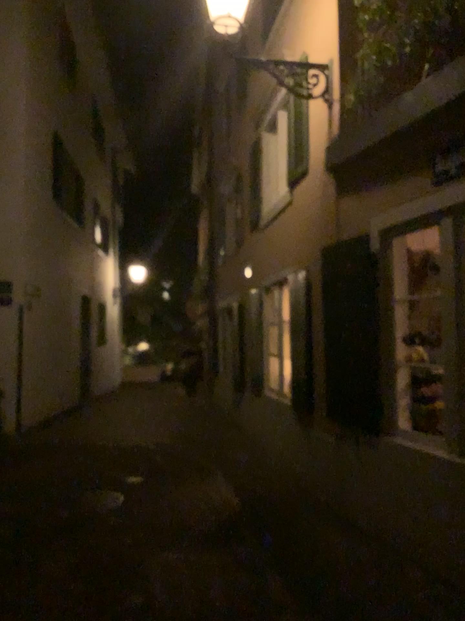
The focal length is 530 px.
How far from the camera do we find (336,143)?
439 cm

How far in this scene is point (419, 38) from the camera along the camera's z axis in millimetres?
3207

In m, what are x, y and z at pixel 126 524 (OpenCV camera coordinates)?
(-0.91, 1.90, 4.54)

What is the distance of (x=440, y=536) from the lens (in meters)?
3.25

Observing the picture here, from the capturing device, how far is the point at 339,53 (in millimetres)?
4586

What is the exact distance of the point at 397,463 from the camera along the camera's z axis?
3676 mm

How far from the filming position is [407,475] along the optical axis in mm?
3574

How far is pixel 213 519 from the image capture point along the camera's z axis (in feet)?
15.1

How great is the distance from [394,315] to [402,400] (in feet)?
2.08

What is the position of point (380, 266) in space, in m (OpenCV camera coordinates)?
(1.12, -0.28, 3.96)

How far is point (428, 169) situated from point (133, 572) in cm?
333

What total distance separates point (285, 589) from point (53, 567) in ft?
5.36

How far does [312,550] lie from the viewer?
3.82 m

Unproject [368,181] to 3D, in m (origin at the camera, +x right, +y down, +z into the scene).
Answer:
(1.06, -0.94, 4.09)

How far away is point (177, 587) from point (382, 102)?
142 inches

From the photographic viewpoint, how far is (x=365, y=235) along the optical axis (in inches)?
164
